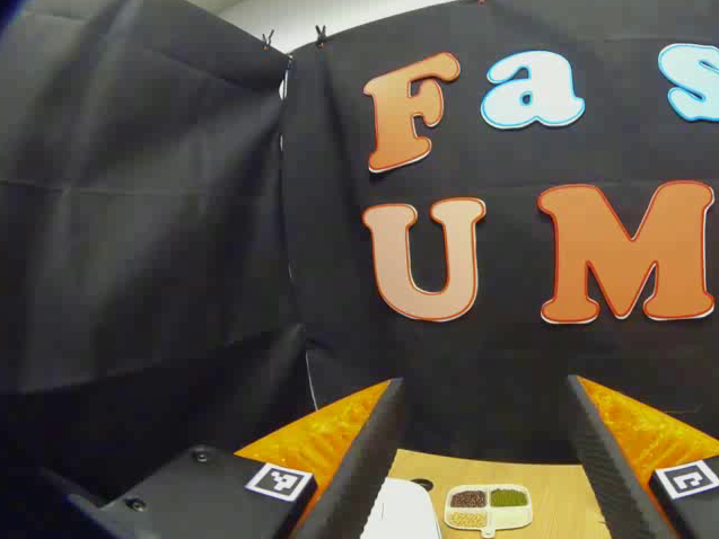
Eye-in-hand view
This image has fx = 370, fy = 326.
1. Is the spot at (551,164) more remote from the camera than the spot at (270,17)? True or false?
false
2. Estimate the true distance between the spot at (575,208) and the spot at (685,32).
approximately 60.5 cm
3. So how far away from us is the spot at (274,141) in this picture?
approximately 113.5 cm
